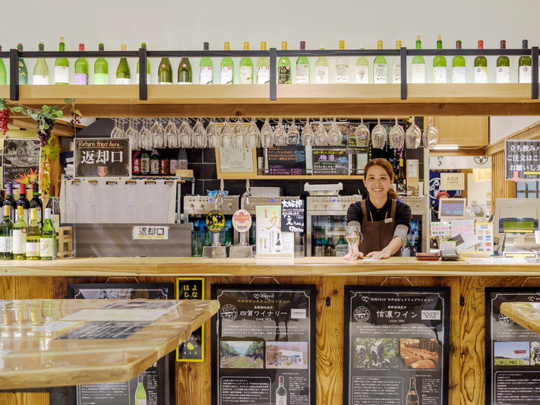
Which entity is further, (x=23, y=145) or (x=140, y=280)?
(x=23, y=145)

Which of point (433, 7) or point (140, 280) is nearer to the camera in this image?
point (140, 280)

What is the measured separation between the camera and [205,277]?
9.35ft

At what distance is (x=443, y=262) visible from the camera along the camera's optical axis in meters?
2.80

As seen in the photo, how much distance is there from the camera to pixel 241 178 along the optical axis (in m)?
5.81

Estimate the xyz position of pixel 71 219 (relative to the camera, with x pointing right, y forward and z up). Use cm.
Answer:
(-197, 463, -17)

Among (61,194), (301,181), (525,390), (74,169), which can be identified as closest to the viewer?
(525,390)

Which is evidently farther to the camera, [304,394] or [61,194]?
[61,194]

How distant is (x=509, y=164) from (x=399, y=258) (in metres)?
1.13

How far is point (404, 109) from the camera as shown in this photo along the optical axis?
3497 millimetres

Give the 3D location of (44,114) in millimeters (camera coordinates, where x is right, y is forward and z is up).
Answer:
(-1449, 2988, 566)

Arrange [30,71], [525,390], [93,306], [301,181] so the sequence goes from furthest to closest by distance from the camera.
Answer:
[301,181] > [30,71] > [525,390] > [93,306]

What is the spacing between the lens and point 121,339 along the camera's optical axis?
1.40m

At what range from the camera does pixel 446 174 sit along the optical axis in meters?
9.94

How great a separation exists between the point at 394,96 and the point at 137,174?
3.75 m

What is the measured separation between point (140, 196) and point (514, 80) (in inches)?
137

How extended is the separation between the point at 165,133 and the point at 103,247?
125 cm

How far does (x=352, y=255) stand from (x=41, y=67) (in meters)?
2.89

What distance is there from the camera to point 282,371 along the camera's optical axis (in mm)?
2806

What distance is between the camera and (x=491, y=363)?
9.13ft

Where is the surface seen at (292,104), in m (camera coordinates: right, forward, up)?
(0.16, 3.44, 0.72)

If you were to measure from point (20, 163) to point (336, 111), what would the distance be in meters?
2.54

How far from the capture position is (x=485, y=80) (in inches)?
124
